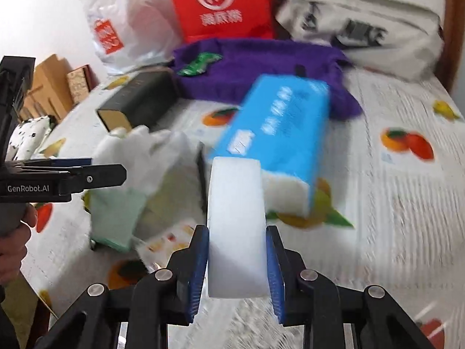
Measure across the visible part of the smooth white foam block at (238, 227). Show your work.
Physical size ≈ 3.0 cm
Endpoints: (208, 227), (265, 227)
Size in pixels = 265 - 208 = 57 px
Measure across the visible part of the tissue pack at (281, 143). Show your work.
Physical size ≈ 8.6 cm
Endpoints: (225, 132), (319, 151)
Size in pixels = √((319 - 225)² + (151 - 132)²) = 96 px
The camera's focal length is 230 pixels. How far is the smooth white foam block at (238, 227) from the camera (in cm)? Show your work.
Distance from the camera = focal length · physical size / size in pixels = 230 · 3.0 / 57 = 12.1 cm
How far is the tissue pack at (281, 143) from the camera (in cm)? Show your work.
Distance from the camera = focal length · physical size / size in pixels = 230 · 8.6 / 96 = 20.6 cm
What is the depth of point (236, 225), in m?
0.114
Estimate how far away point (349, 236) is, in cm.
17.8
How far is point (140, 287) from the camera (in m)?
0.068
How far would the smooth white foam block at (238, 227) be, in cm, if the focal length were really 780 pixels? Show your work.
Distance from the camera = focal length · physical size / size in pixels = 780 · 3.0 / 57 = 41.1 cm
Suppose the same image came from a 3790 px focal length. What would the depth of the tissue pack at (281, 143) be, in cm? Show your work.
Distance from the camera = focal length · physical size / size in pixels = 3790 · 8.6 / 96 = 339.5 cm
